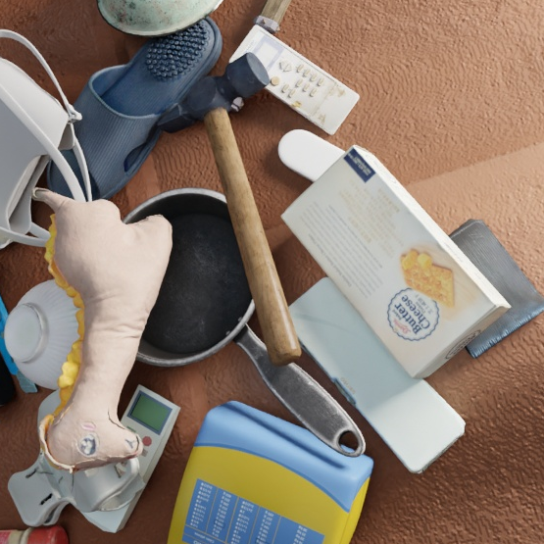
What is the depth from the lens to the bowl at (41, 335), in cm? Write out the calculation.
Opposite edges: (49, 279), (49, 389)
Real size across the view ≈ 11.3 cm
Size in the image = 389 − 279 = 110 px
Focal length ≈ 900 px
Distance from the camera = focal length × real size ÷ size in the image = 900 × 11.3 ÷ 110 = 92.5 cm
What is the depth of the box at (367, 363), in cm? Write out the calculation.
Opposite edges: (299, 298), (443, 453)
Real size across the view ≈ 20.3 cm
Size in the image = √((443 − 299)² + (453 − 298)²) = 212 px
Distance from the camera = focal length × real size ÷ size in the image = 900 × 20.3 ÷ 212 = 86.2 cm
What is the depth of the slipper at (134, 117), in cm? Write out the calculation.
Opposite edges: (215, 22), (92, 192)
Real size across the view ≈ 22.8 cm
Size in the image = √((215 − 92)² + (192 − 22)²) = 210 px
Distance from the camera = focal length × real size ÷ size in the image = 900 × 22.8 ÷ 210 = 97.7 cm
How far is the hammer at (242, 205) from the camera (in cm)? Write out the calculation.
Opposite edges: (237, 57), (275, 364)
Real size across the view ≈ 30.2 cm
Size in the image = √((275 − 237)² + (364 − 57)²) = 309 px
Distance from the camera = focal length × real size ÷ size in the image = 900 × 30.2 ÷ 309 = 88.0 cm
